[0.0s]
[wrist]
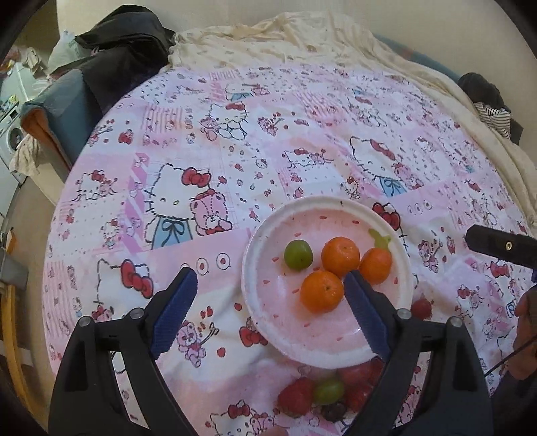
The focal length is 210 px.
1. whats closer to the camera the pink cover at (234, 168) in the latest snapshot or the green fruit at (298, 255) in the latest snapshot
The green fruit.
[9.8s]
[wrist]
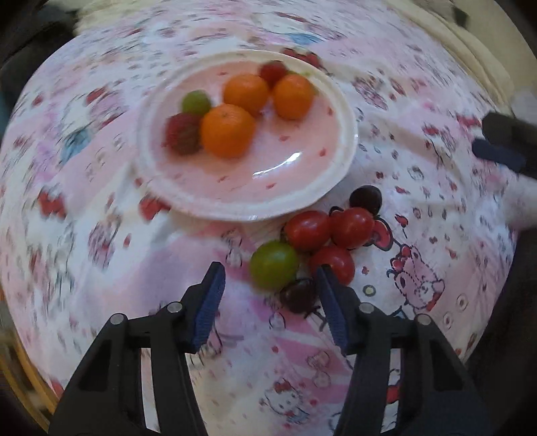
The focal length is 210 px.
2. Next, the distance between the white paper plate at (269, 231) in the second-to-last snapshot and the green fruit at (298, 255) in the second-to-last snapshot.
4.2 cm.
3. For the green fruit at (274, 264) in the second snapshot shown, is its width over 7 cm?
No.
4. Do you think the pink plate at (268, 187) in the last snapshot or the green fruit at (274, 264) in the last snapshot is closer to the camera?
The green fruit.
